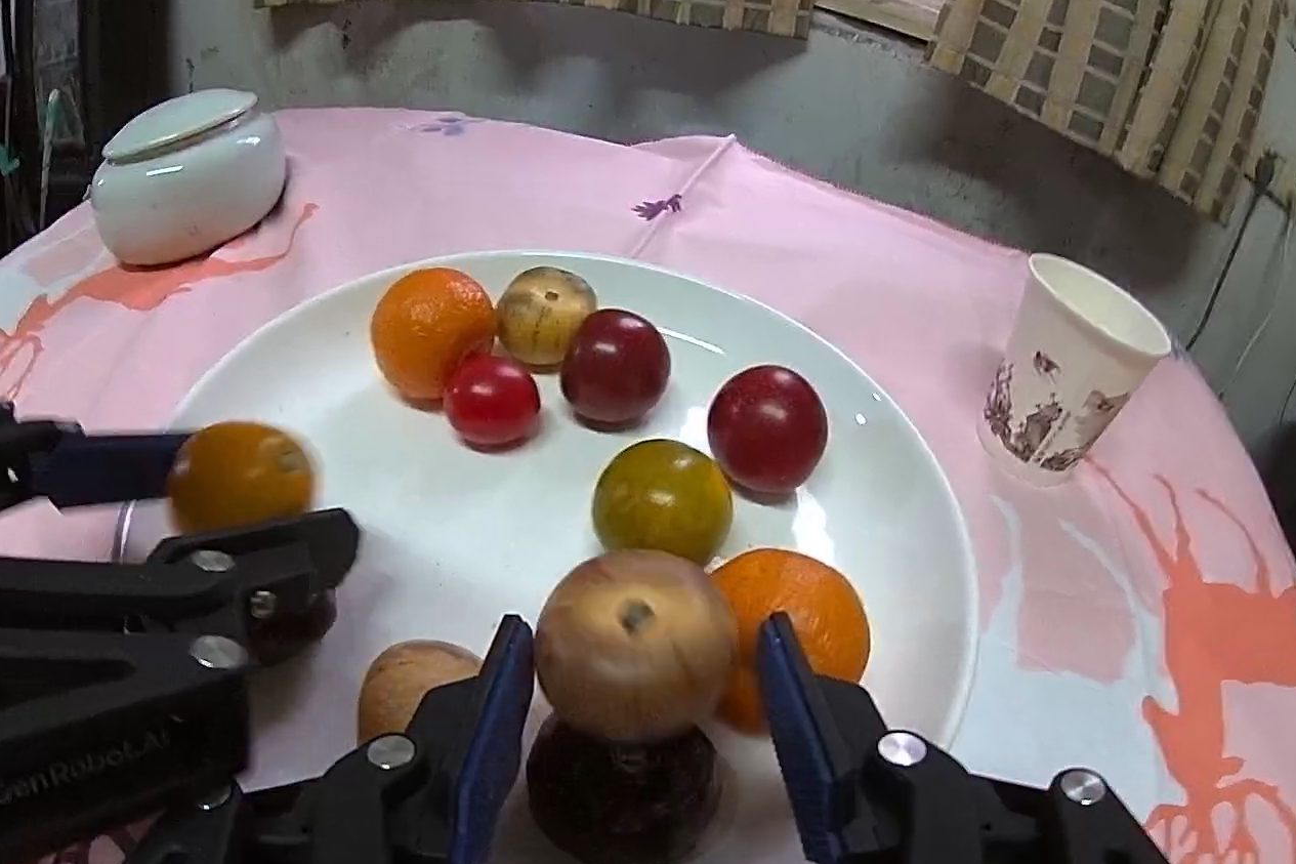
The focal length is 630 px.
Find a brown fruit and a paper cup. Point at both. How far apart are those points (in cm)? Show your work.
Brown fruit: at (634, 636), depth ≈ 10.0 cm
Paper cup: at (1084, 345), depth ≈ 19.1 cm
Gap in the image plane ≈ 18.1 cm
Depth gap = 19.1 - 10.0 = 9.1 cm
Straight-line distance = √(gap in the image plane² + depth gap²) = √(18.1² + 9.1²) = 20.3 cm
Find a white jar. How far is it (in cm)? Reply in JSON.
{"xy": [191, 174], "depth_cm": 25.6}
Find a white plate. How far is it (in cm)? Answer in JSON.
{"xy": [469, 539], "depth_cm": 18.6}
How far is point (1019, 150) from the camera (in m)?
0.674
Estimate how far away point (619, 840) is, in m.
0.110
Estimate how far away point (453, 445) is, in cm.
21.1
